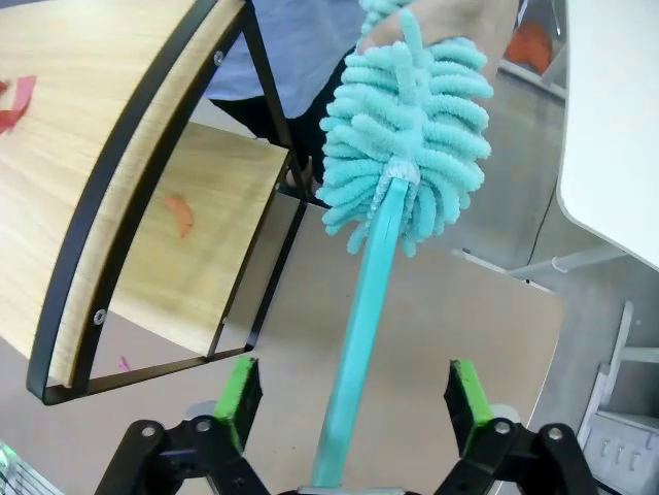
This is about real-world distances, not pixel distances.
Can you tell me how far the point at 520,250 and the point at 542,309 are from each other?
100.8 centimetres

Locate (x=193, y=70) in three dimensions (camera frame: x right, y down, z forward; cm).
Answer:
(-6.1, -8.3, 14.6)

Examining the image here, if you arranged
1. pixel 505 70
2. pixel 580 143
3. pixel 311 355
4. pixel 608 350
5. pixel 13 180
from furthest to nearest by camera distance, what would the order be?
pixel 505 70
pixel 608 350
pixel 580 143
pixel 311 355
pixel 13 180

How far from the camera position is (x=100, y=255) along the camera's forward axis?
0.130m

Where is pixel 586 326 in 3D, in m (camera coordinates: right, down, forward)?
(1.068, 0.292, 1.262)

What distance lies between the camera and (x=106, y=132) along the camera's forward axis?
0.455ft

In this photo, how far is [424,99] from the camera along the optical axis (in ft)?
0.510

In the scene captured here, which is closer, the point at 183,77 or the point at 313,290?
the point at 183,77

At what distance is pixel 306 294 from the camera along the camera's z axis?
0.466 metres

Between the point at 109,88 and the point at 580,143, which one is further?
the point at 580,143

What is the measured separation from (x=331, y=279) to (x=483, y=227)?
108.6 cm

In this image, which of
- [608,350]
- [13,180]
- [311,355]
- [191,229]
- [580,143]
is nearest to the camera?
[13,180]

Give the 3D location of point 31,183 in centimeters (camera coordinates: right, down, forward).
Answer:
(-14.4, -3.5, 13.6)

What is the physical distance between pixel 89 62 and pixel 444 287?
0.442 m

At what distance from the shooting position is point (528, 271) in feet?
3.496

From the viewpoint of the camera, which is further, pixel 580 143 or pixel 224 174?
pixel 580 143

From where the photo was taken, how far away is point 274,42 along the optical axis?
1.304 ft

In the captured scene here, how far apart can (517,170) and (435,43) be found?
4.795ft

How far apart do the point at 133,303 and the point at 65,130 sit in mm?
202

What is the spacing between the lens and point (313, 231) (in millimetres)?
479

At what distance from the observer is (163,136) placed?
142 mm

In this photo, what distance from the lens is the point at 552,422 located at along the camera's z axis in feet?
3.955

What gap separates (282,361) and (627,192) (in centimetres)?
62.1
